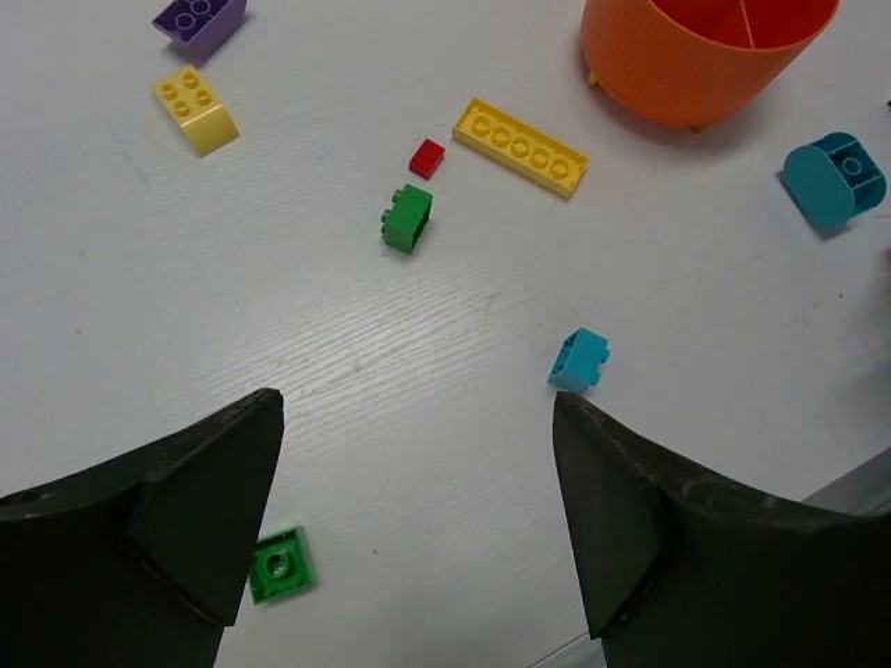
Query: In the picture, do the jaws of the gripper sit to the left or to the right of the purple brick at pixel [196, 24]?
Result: right
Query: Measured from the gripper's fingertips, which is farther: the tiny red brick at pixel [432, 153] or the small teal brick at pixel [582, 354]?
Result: the tiny red brick
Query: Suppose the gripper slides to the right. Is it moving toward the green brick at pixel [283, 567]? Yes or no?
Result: no
